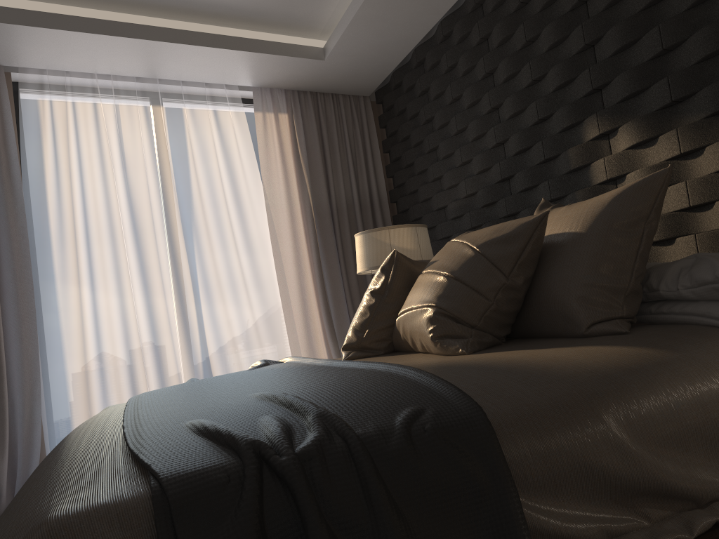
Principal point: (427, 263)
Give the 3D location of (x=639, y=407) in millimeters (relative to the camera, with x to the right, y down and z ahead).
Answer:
(437, 298, 1276)

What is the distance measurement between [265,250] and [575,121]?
2.46 m

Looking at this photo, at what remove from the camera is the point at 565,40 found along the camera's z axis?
284 cm

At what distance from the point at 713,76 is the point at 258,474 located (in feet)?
6.58

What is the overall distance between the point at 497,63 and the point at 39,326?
299 cm

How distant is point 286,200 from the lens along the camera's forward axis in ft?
14.7

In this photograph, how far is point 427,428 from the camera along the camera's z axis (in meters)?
1.09

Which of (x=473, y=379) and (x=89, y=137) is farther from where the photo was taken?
(x=89, y=137)

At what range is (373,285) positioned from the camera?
2.31 meters

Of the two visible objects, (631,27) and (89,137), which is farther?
(89,137)

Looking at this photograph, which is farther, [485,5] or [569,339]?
[485,5]

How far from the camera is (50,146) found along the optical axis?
3.73 metres

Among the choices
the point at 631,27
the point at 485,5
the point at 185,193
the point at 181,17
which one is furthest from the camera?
the point at 185,193

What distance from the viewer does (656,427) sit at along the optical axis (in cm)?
127

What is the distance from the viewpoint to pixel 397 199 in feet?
15.6

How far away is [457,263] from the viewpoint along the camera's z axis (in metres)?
1.96

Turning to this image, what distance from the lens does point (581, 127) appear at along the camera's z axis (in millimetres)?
2800

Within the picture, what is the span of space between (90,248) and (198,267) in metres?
0.65

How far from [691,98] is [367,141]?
3.03 meters

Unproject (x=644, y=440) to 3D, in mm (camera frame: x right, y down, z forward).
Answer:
(439, 358, 1248)

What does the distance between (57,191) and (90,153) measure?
31 cm

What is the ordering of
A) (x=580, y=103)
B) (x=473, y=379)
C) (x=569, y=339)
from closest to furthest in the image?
1. (x=473, y=379)
2. (x=569, y=339)
3. (x=580, y=103)

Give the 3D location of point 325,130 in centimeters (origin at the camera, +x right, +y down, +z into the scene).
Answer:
(-78, -101, 470)
